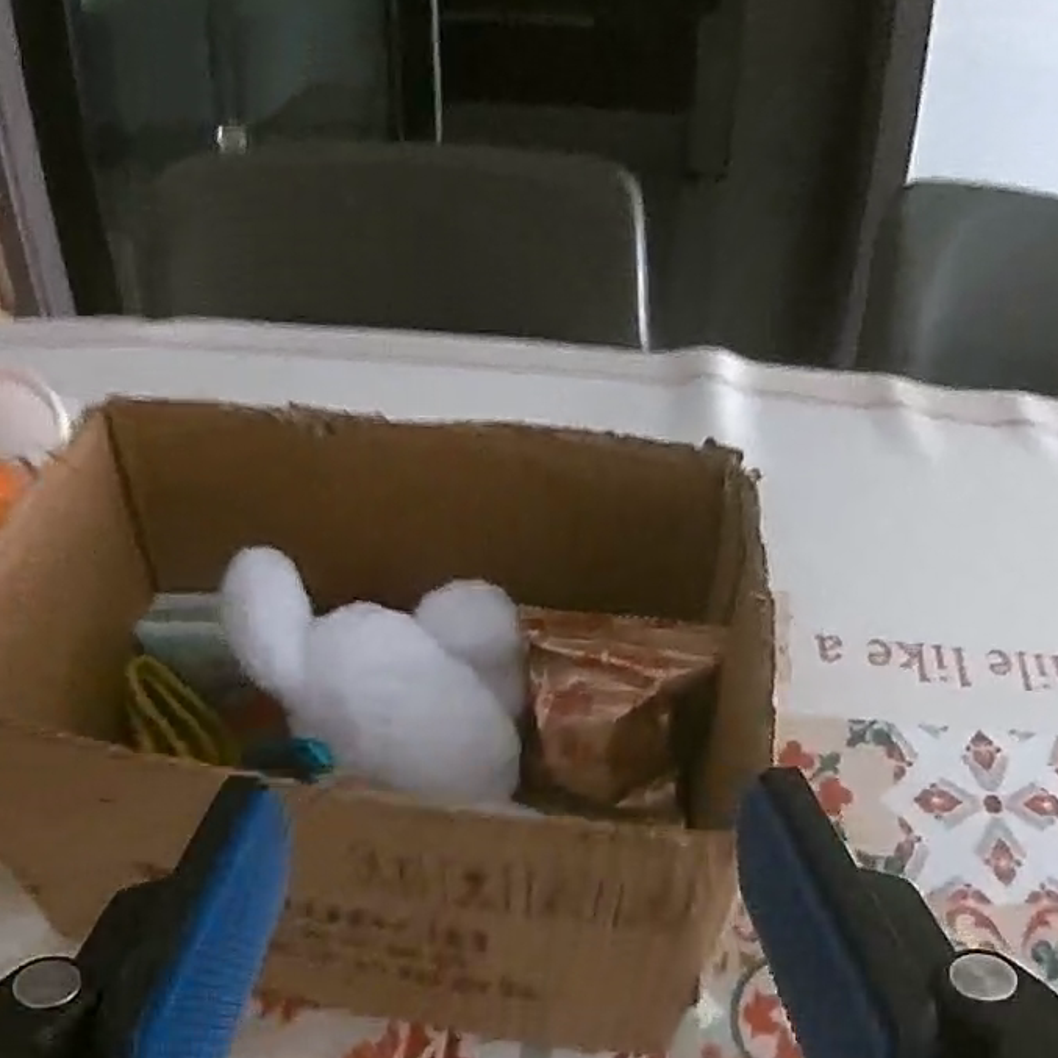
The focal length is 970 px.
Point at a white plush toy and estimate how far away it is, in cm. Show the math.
Pixel: (411, 704)
Endpoints: (234, 656), (524, 702)
Apparent size = √((524 − 234)² + (702 − 656)²) = 294 px
True size ≈ 9.5 cm
Distance = focal length × true size / apparent size = 970 × 9.5 / 294 = 31.3 cm
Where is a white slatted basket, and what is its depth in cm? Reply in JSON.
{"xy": [21, 421], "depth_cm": 49.1}
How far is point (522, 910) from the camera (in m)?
0.22
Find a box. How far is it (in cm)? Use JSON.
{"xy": [533, 929], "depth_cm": 23.0}
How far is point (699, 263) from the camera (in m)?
1.70
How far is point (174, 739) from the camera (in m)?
0.35
